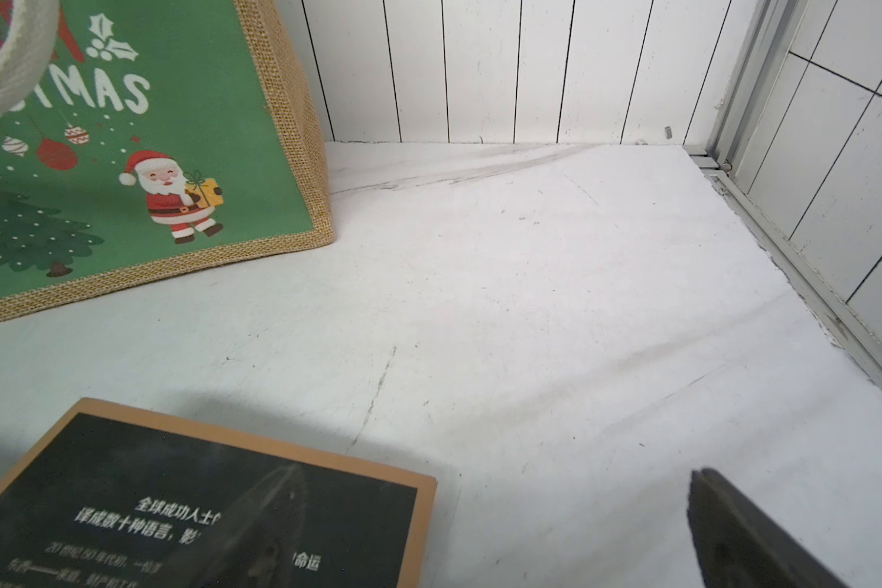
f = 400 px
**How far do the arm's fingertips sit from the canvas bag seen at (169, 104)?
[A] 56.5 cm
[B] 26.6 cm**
B

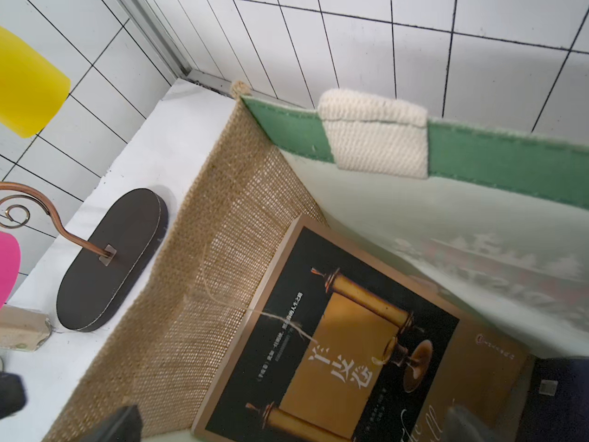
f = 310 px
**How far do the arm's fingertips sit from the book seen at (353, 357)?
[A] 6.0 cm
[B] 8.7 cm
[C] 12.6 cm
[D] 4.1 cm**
C

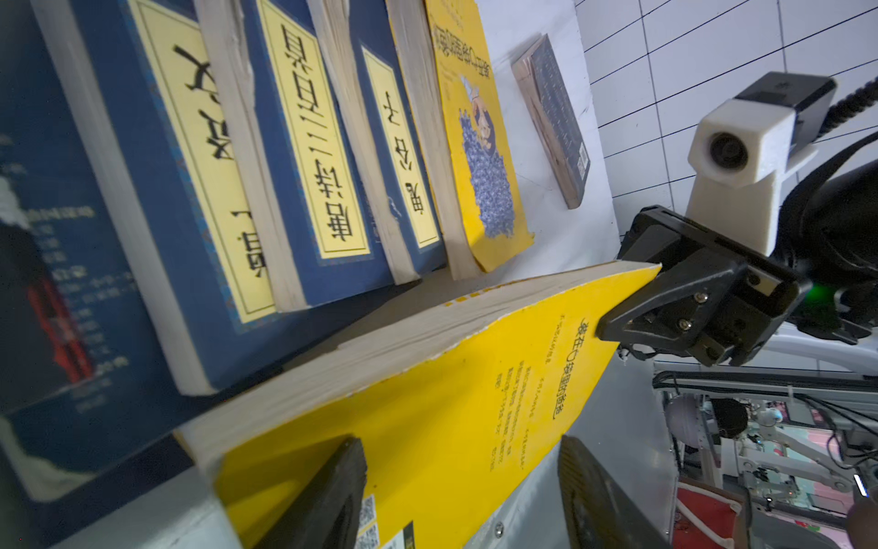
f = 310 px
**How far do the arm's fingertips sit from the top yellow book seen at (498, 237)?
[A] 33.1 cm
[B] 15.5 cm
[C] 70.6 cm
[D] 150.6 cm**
B

